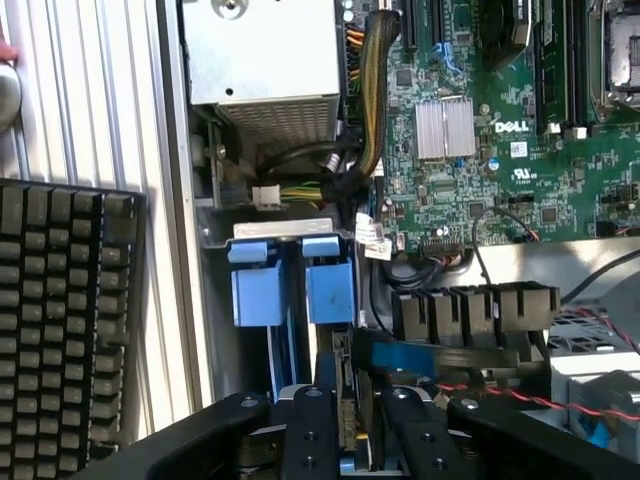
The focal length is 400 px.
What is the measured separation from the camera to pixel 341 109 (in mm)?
310

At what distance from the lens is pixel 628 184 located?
31.0cm

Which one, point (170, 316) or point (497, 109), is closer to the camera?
point (497, 109)

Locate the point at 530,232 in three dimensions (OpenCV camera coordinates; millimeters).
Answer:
(160, -9, 296)

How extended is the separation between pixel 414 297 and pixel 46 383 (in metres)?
0.30

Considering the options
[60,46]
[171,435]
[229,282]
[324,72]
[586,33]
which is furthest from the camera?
[60,46]

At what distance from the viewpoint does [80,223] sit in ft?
0.99

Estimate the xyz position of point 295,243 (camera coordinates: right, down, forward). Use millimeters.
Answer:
(-12, 0, 203)

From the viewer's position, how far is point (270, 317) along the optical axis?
18.0 centimetres

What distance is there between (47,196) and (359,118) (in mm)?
250

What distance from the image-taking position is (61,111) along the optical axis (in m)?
0.33

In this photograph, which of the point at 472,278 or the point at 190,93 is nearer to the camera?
the point at 190,93

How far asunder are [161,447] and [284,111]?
5.73 inches

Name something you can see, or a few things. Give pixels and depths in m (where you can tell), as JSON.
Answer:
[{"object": "disk", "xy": [344, 410]}, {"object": "black keyboard", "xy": [60, 320], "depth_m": 0.316}]

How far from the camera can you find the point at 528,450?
3.25 inches

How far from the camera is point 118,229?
0.31m

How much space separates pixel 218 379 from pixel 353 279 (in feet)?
0.26

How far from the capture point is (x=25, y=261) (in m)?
0.31
